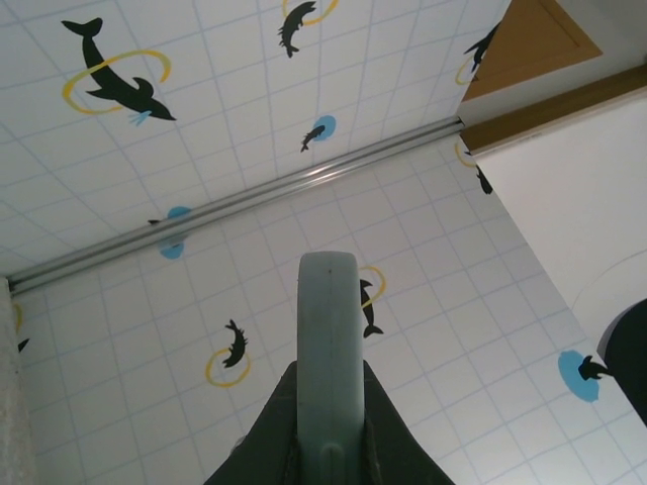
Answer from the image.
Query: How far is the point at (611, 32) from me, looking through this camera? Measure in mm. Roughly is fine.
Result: 1456 millimetres.
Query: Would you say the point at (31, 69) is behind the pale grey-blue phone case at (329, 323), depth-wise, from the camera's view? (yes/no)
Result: Yes.
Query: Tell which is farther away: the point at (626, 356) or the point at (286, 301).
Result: The point at (626, 356).
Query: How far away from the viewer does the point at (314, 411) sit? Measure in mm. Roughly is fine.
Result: 73 millimetres.
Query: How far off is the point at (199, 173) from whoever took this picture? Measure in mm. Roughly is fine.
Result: 690 millimetres.
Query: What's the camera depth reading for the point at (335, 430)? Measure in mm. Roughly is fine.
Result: 72 millimetres.
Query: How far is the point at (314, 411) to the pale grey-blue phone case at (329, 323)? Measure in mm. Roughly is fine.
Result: 17 millimetres.
